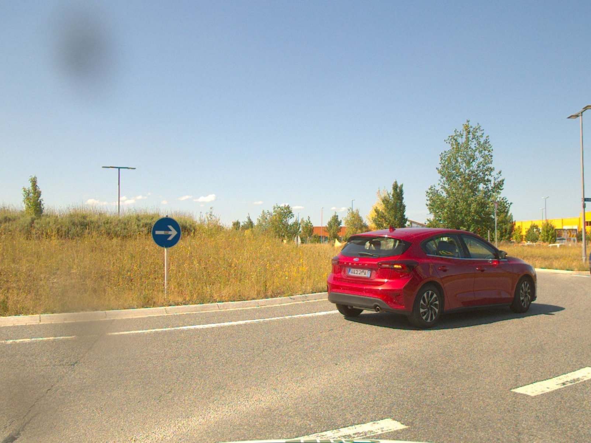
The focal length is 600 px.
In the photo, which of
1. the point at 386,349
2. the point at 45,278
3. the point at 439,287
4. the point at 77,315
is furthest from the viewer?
the point at 45,278

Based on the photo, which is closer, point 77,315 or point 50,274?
point 77,315

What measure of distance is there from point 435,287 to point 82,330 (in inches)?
206

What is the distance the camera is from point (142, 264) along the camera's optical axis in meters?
13.7

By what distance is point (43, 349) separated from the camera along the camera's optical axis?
7.42 meters

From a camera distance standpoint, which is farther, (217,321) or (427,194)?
(427,194)

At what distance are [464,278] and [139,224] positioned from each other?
11.8 metres

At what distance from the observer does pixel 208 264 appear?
14.6 meters

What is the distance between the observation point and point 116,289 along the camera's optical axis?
11.1 m

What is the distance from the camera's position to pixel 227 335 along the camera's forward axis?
8250 millimetres

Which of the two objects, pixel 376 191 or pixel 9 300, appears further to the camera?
pixel 376 191

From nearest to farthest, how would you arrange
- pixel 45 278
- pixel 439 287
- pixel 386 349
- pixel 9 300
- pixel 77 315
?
pixel 386 349, pixel 439 287, pixel 77 315, pixel 9 300, pixel 45 278

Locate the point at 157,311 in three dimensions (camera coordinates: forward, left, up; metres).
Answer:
(10.25, 2.37, -1.47)

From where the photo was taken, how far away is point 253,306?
11181 mm

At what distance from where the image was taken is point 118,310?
9.97 metres

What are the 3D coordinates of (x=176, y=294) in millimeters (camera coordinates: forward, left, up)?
(11484, 2286, -1326)

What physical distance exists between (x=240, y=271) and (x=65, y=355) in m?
7.61

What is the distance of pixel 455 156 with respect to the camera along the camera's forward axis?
50.9m

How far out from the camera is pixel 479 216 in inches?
1972

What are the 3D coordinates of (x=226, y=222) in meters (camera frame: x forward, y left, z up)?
(23.04, 2.66, -0.04)

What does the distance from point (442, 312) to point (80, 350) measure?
5.16m

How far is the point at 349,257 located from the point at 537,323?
3.07m

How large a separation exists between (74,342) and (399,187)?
172 feet
